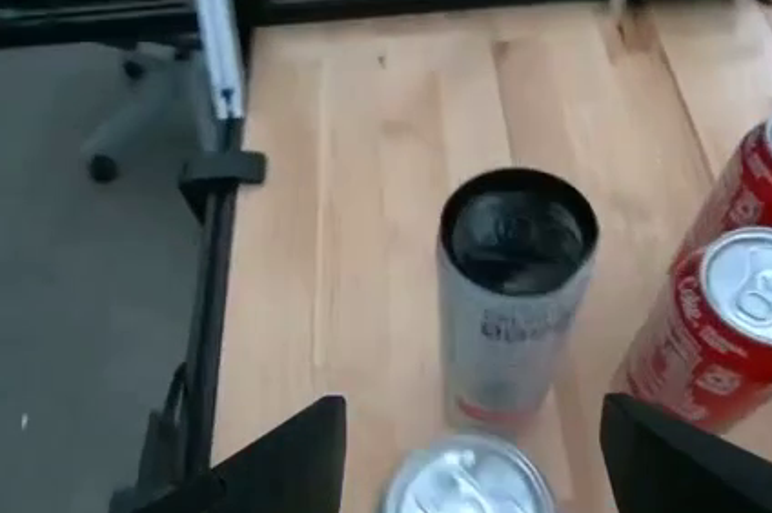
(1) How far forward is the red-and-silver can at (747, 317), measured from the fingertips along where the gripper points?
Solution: 11.2 cm
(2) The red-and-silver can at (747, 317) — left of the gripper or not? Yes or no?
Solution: no
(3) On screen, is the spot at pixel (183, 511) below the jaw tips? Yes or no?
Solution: yes
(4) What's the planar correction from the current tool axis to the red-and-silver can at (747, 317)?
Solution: right by 11.1 cm, then down by 2.4 cm
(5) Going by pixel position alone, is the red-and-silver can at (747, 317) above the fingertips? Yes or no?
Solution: yes
